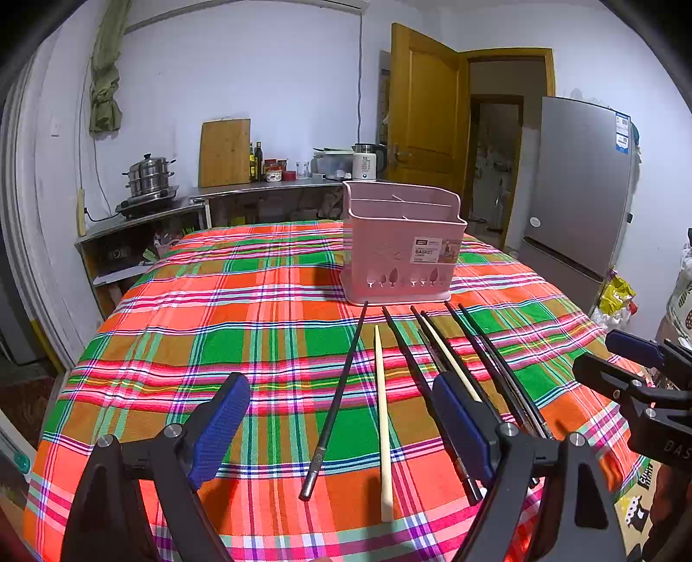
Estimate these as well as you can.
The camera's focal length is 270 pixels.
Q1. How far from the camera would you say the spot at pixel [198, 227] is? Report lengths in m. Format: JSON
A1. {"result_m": 1.154}

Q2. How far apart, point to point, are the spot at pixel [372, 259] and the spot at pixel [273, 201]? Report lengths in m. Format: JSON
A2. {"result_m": 1.501}

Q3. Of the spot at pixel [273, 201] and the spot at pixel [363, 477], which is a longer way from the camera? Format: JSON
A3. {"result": "spot at pixel [273, 201]"}

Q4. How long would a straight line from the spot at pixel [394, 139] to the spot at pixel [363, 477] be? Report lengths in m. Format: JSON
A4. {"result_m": 1.811}

